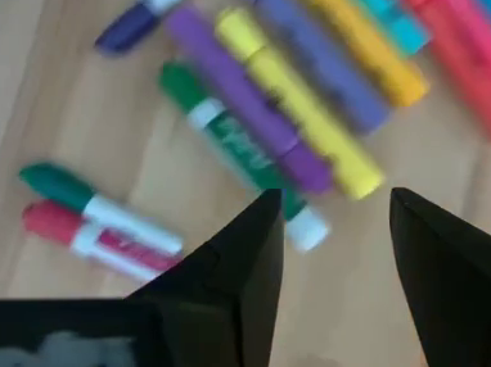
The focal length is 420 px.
Would a move to the left bring the gripper in line with the pale purple marker seen at 271,128? Yes or no?

yes

In the left-right direction, how far is the long yellow marker seen at 356,173 from the fingers in inches?

0.6 inches to the right

Question for the scene: gripper goes 6 inches ahead in its facing direction — is the long yellow marker seen at 356,173 still beyond it? Yes or no?

no

Along the gripper's forward direction, how far do the fingertips have left to the pale purple marker seen at 271,128 in inches?

4.2 inches

